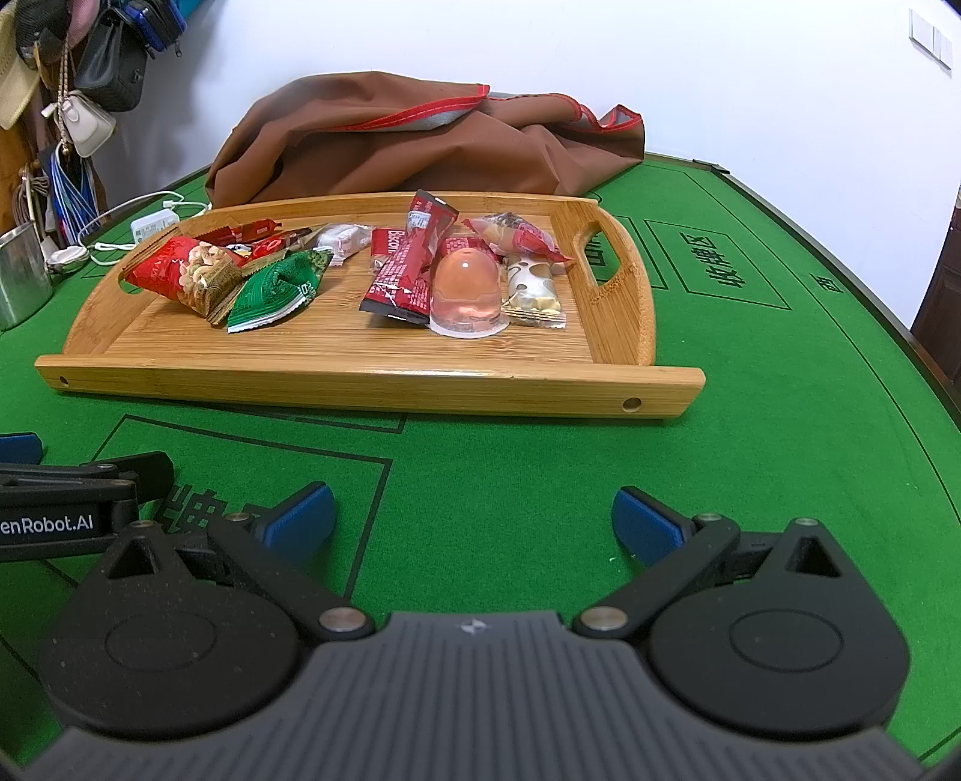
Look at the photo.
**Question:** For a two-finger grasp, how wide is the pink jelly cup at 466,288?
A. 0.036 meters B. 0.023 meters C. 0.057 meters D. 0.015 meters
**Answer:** A

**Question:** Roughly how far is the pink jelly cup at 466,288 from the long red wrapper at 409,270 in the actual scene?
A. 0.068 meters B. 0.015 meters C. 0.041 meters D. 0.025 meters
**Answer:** C

